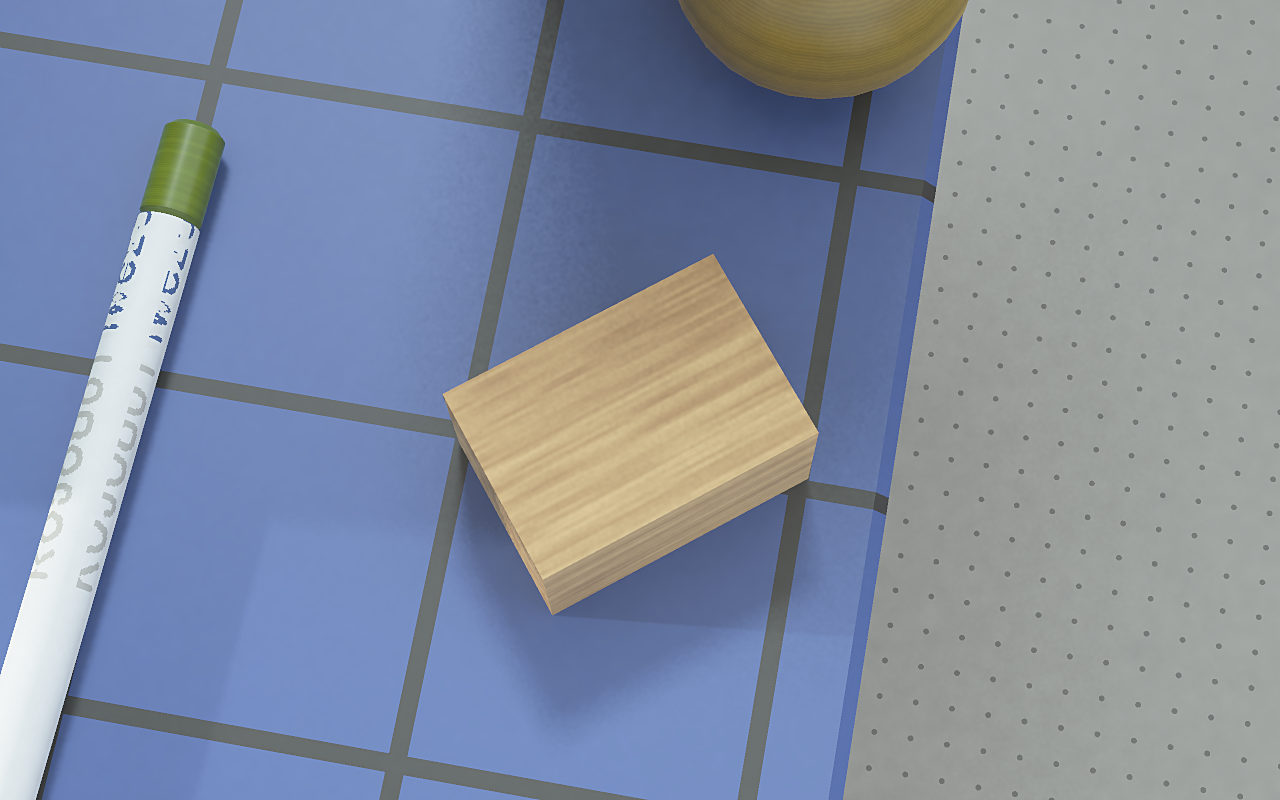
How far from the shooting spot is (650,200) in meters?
0.318

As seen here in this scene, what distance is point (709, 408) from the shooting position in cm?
28.5

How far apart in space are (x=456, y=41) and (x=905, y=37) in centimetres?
6.9

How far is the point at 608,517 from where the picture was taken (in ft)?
0.923

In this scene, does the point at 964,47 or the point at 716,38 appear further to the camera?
the point at 964,47

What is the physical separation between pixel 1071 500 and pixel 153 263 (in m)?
0.979

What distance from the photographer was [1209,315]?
1264 millimetres

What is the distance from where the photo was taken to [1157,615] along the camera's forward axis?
121.6 cm

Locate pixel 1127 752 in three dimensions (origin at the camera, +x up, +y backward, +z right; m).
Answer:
(-0.188, -1.195, 0.260)

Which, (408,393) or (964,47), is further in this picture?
(964,47)

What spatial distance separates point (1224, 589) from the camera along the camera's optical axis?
4.001ft

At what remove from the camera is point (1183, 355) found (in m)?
1.258

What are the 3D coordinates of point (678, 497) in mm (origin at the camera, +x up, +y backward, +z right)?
(-12, -282, 5)

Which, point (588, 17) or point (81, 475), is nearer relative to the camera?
point (81, 475)

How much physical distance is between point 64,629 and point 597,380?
7.8cm

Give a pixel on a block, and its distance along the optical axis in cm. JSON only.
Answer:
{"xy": [633, 433], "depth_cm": 28.4}

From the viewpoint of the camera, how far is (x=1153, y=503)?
123.4 centimetres

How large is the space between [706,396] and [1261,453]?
1013 mm
